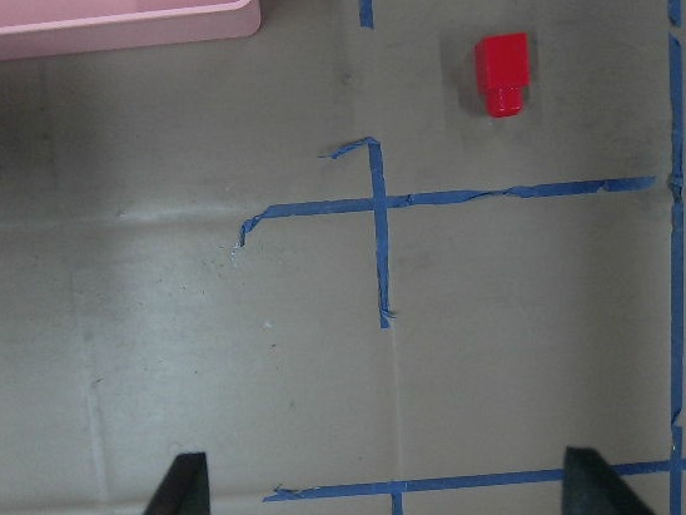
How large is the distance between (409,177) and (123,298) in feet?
0.821

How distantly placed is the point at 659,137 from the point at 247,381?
383mm

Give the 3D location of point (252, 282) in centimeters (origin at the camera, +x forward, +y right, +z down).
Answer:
(46.9, -7.3, 2.0)

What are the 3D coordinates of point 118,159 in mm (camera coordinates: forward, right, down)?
(455, -176, -77)

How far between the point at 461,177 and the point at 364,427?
22.0 centimetres

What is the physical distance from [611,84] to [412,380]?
0.924 ft

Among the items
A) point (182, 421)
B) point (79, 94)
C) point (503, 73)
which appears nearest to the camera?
point (503, 73)

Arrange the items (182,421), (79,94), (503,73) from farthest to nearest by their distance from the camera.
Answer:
(182,421)
(79,94)
(503,73)

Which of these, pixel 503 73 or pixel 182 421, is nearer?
pixel 503 73

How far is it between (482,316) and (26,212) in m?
0.374

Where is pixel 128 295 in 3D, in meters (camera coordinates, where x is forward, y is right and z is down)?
(0.470, -0.173, 0.030)

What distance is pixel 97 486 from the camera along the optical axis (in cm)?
49.1

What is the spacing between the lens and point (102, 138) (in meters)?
0.453

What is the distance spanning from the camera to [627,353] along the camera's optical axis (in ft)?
1.577

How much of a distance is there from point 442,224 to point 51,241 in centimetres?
31.2

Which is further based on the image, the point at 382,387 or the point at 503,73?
the point at 382,387

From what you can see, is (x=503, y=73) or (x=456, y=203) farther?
(x=456, y=203)

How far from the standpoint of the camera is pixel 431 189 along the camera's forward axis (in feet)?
1.514

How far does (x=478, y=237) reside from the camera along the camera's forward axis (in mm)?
467

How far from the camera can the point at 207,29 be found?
401 mm

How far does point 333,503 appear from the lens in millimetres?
495

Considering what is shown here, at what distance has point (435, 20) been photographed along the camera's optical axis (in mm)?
445

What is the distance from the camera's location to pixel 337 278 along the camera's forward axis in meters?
0.470
